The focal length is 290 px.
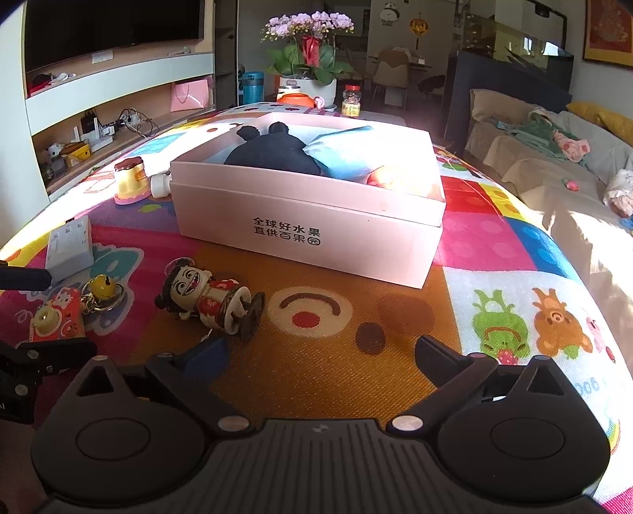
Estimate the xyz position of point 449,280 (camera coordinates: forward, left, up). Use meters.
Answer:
(0.208, -0.098, -0.011)

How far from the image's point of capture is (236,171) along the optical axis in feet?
0.601

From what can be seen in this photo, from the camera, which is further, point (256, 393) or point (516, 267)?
point (516, 267)

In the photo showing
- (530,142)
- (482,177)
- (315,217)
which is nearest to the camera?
(315,217)

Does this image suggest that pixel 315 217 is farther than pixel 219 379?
Yes

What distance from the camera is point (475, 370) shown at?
0.078 m

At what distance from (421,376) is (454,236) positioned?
155 millimetres

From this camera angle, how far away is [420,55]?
4247mm

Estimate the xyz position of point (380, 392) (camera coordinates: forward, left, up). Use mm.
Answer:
(138, -31, -64)

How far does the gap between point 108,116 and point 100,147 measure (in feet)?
1.031

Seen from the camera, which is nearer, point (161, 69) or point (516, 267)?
point (516, 267)

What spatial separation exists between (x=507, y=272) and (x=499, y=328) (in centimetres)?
6.7

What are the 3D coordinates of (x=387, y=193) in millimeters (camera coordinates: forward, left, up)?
(164, -39, 42)

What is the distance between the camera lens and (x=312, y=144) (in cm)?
22.5

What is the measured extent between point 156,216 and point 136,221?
0.91 inches

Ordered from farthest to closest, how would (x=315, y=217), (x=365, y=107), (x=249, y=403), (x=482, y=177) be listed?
(x=365, y=107), (x=482, y=177), (x=315, y=217), (x=249, y=403)

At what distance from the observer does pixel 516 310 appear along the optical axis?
182mm

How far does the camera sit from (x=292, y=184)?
0.586 ft

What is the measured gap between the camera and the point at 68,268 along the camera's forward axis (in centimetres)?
18.3

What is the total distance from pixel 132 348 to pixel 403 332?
164 mm

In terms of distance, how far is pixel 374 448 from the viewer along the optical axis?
0.154 ft

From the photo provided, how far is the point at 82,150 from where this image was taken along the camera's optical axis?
1194 mm
